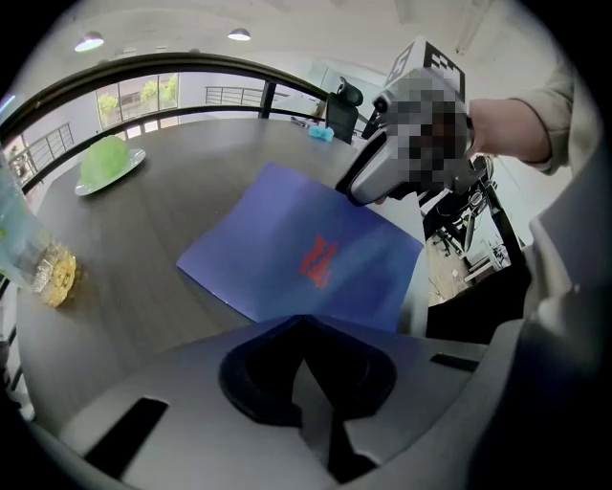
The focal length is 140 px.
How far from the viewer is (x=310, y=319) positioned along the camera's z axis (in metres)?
0.101

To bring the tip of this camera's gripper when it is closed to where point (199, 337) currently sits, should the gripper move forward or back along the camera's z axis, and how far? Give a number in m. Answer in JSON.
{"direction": "back", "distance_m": 0.031}

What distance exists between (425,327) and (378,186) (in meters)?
0.181

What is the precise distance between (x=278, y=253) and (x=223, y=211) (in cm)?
8.7

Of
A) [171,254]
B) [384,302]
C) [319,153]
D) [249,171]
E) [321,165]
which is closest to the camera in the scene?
[171,254]

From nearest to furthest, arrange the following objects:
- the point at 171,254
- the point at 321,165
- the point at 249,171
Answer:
the point at 171,254 < the point at 249,171 < the point at 321,165

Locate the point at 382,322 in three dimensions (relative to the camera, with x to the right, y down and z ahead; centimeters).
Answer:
(7.9, 7.9, 12.3)

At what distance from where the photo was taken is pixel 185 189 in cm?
15.2

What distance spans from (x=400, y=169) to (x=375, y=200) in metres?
0.032

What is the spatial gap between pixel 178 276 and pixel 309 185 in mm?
151

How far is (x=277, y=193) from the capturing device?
146 mm

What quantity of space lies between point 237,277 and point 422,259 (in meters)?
0.289

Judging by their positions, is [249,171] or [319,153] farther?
[319,153]

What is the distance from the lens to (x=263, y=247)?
0.130 metres

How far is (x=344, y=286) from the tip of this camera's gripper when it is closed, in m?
0.037

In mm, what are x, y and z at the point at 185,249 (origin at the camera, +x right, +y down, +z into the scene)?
(-110, 5, 112)

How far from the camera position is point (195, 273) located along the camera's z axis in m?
0.104

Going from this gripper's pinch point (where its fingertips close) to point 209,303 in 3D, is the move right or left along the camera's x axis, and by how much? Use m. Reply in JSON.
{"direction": "left", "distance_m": 0.081}

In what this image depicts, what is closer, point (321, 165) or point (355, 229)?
point (355, 229)

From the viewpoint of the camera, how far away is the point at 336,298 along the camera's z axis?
12.4 cm

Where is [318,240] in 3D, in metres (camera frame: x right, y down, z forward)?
(0.014, -0.003, 0.137)

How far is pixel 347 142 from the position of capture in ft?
3.418

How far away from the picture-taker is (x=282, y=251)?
131 millimetres

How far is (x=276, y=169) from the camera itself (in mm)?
152

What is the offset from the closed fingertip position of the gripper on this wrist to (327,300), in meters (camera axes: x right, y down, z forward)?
(0.013, -0.003, 0.013)

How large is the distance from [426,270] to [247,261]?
27.4cm
